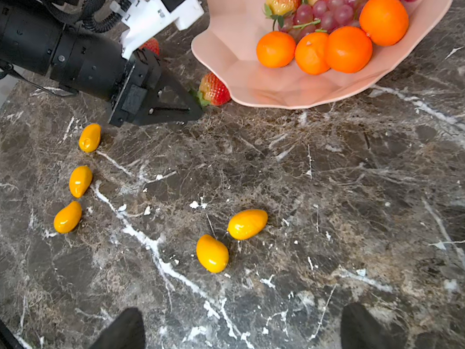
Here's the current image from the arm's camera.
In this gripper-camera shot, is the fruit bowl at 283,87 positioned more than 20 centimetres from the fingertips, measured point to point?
Yes.

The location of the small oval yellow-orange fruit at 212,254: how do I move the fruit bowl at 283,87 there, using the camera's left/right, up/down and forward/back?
Left by 7.2 centimetres, down by 15.4 centimetres, back by 4.0 centimetres.

